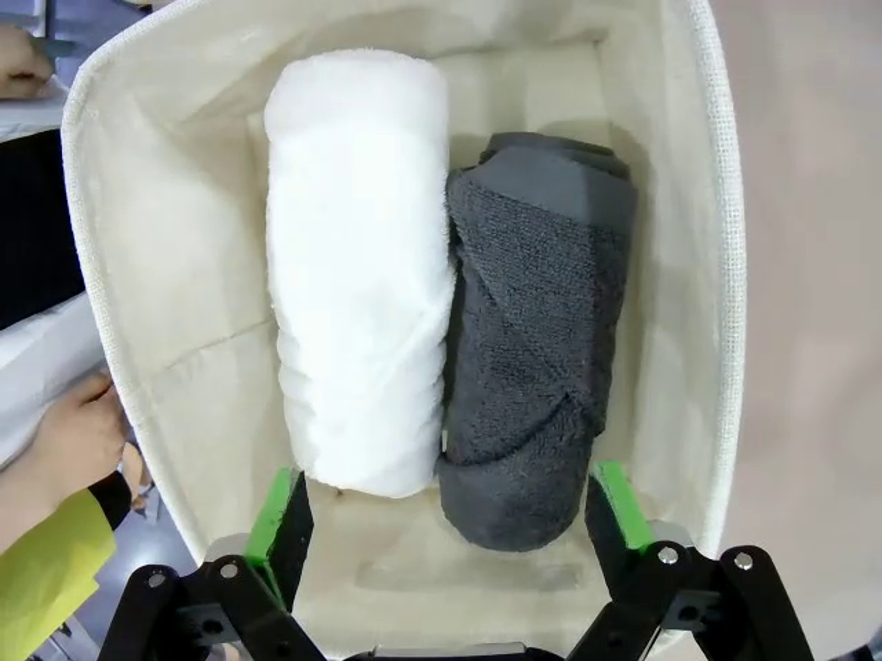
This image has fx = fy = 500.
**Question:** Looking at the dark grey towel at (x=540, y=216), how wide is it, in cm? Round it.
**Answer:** 7 cm.

